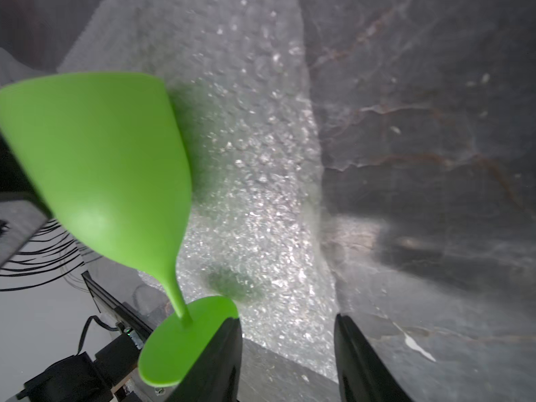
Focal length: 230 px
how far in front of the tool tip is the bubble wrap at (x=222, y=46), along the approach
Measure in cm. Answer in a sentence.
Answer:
Counting only the direction the gripper points, the bubble wrap at (x=222, y=46) is ahead of the jaw tips by 7.8 centimeters.
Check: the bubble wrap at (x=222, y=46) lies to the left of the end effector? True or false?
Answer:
True.
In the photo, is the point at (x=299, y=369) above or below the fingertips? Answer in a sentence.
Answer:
In the photo, the point at (x=299, y=369) is below the fingertips.
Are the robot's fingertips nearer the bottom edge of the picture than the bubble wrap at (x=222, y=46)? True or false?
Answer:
True.
